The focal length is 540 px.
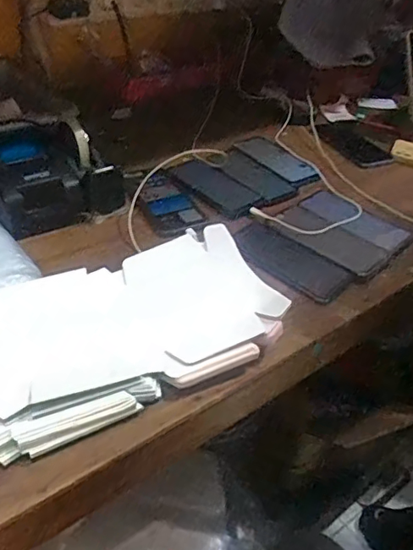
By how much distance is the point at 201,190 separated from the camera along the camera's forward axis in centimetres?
80.5

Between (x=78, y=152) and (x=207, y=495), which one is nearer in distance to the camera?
(x=78, y=152)

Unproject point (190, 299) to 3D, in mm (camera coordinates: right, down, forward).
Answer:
(-18, 27, 608)

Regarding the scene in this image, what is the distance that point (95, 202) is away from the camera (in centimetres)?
72.3

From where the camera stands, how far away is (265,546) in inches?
35.38

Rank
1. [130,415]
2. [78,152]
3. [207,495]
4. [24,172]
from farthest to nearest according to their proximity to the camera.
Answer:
[207,495], [78,152], [24,172], [130,415]

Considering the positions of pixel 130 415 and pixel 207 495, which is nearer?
pixel 130 415

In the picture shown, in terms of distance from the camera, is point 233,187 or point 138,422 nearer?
point 138,422

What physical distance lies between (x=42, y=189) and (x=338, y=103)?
63.5 cm

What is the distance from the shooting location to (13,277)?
590mm

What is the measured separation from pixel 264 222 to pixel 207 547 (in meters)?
0.489

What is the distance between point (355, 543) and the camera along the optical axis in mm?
1173

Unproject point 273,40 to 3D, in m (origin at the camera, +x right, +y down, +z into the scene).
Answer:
(0.125, -0.436, 0.992)

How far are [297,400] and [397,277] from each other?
16.31 inches

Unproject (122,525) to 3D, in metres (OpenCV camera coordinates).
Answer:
(-0.124, 0.367, 0.810)

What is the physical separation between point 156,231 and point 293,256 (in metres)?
0.185

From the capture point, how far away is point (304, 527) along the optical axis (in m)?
0.971

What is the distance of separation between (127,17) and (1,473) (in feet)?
2.198

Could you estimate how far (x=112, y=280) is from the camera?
615 mm

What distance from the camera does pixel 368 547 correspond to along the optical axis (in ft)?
3.830

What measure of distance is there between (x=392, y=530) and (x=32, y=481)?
97.7 centimetres

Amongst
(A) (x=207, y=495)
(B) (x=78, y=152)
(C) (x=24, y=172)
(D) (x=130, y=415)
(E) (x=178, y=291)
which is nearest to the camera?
(D) (x=130, y=415)

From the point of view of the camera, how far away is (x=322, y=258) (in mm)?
702
